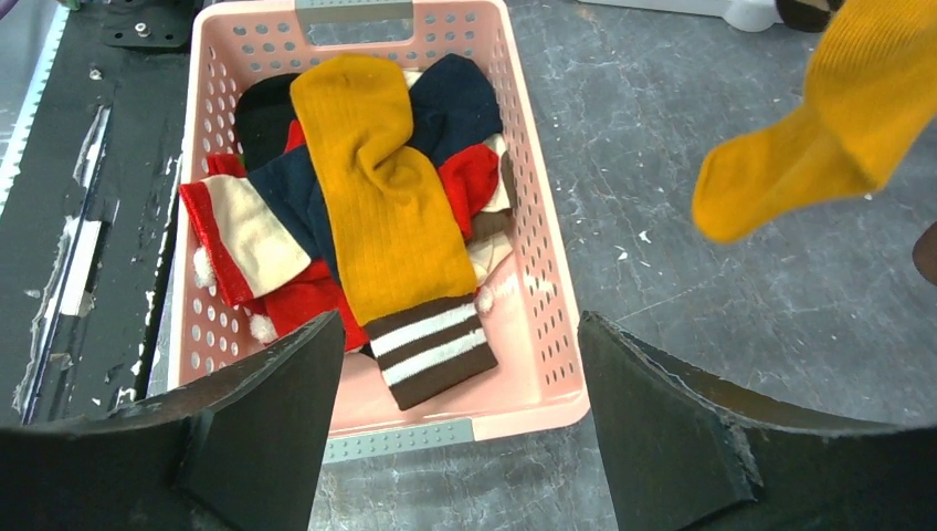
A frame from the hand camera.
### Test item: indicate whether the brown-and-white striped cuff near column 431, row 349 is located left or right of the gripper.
left

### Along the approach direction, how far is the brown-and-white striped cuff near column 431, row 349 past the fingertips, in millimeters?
70 millimeters

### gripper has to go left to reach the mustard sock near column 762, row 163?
no

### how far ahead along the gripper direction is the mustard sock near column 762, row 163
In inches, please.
4.1 inches

